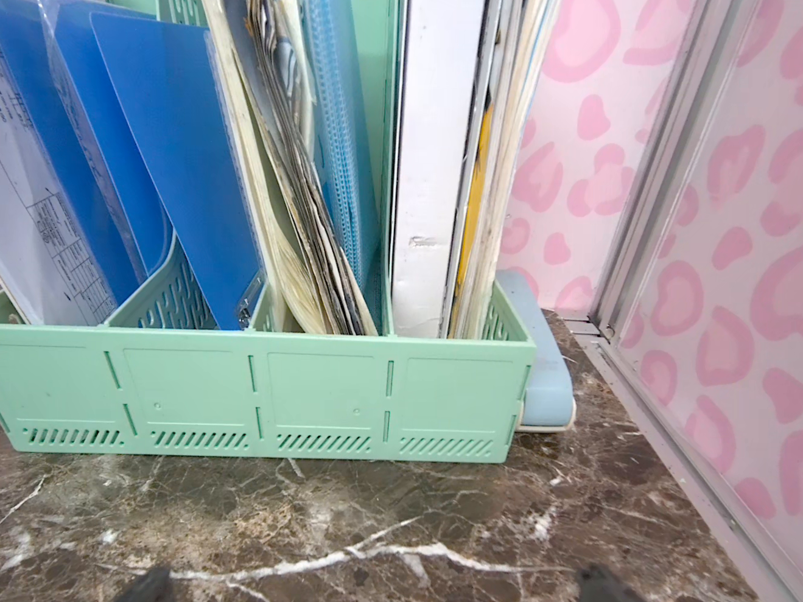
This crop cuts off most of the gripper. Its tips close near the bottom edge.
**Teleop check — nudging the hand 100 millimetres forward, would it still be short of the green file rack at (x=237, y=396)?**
Yes.

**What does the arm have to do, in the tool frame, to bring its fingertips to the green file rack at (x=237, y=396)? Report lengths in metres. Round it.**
The gripper should go 0.09 metres to the left, 0.04 metres down and 0.15 metres forward.

